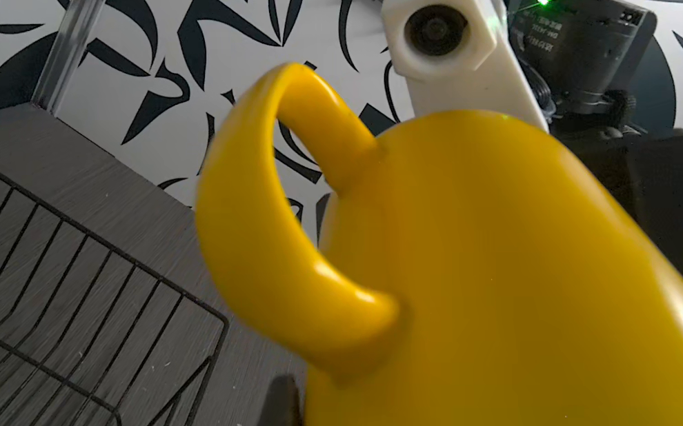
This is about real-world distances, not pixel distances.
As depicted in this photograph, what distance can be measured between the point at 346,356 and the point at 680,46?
32.48 inches

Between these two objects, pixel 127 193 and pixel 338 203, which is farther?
pixel 127 193

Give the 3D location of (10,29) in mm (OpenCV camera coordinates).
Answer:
(-485, -251, 615)

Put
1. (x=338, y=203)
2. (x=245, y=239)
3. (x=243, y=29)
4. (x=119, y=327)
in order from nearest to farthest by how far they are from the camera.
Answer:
(x=245, y=239)
(x=338, y=203)
(x=119, y=327)
(x=243, y=29)

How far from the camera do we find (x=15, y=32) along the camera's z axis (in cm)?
62.5

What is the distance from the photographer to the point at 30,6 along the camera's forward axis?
0.62 meters

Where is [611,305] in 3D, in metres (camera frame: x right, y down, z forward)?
(0.036, 0.011, 0.067)

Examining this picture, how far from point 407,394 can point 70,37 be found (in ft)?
2.82

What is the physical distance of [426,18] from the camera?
140mm

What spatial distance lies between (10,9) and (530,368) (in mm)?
775

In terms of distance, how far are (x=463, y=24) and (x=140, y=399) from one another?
18.62 inches

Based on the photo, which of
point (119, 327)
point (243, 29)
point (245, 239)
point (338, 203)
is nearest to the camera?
point (245, 239)

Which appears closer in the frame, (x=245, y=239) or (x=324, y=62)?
(x=245, y=239)

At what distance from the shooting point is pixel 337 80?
2.430 ft

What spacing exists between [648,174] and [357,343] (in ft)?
0.41

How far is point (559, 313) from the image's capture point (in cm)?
6.6

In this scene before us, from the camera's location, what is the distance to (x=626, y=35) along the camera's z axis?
0.20 metres

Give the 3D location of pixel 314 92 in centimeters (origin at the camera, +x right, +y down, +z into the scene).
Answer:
(-0.5, -2.2, 8.7)

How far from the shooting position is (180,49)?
2.419 ft

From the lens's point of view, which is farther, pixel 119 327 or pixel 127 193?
pixel 127 193

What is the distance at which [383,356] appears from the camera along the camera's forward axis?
0.231 feet

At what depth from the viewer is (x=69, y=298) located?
0.51m

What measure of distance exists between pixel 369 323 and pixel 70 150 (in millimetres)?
779
